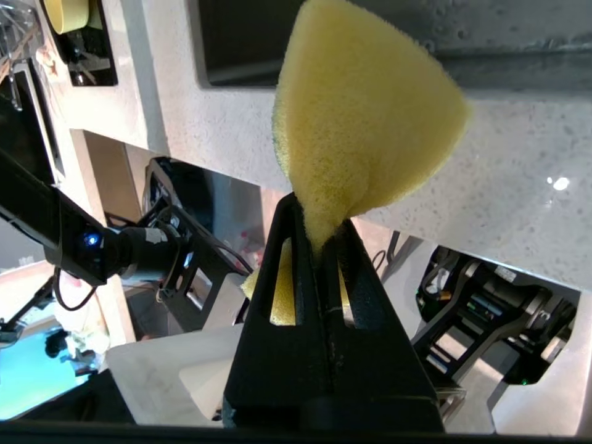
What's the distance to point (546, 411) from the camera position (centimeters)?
About 91.2 centimeters.
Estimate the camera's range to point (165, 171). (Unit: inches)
It's about 87.2 inches away.
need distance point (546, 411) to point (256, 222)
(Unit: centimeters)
Approximately 143.1 centimeters.
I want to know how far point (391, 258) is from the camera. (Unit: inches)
It's 46.3 inches away.
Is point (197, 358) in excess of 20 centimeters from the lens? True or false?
True.
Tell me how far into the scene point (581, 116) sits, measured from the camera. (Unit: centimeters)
Looks like 20.0 centimeters.
